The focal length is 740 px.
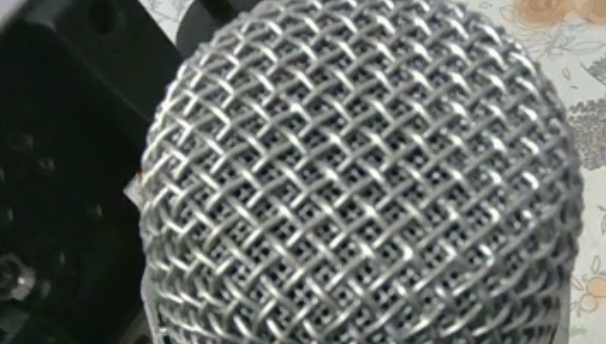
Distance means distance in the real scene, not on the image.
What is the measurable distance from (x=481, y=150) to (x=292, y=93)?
0.02 m

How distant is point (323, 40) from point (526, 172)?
25mm

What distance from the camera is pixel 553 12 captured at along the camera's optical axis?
470mm

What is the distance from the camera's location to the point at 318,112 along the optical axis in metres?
0.08

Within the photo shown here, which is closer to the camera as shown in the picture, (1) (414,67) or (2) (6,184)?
(1) (414,67)

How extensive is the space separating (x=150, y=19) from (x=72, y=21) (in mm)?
19

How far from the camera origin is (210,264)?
7.9 centimetres

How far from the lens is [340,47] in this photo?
3.13 inches

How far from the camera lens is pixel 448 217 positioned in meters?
0.07

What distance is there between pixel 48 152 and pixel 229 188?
4.53 inches

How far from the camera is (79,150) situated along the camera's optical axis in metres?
0.19

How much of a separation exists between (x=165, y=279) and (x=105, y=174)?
0.378 feet

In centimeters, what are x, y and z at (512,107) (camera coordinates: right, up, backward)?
(2.2, 0.7, -7.7)

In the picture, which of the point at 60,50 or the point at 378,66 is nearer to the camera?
the point at 378,66

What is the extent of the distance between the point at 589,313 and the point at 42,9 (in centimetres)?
30.5

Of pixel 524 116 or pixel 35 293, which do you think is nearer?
pixel 524 116

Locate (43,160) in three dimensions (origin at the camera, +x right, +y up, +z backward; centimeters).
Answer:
(-6.0, 0.2, -18.0)

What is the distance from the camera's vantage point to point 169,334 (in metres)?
0.09

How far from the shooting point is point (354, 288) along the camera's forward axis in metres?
0.07

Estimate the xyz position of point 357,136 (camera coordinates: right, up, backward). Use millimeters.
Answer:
(6, 3, -76)

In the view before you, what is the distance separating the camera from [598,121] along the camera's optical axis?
0.42 metres
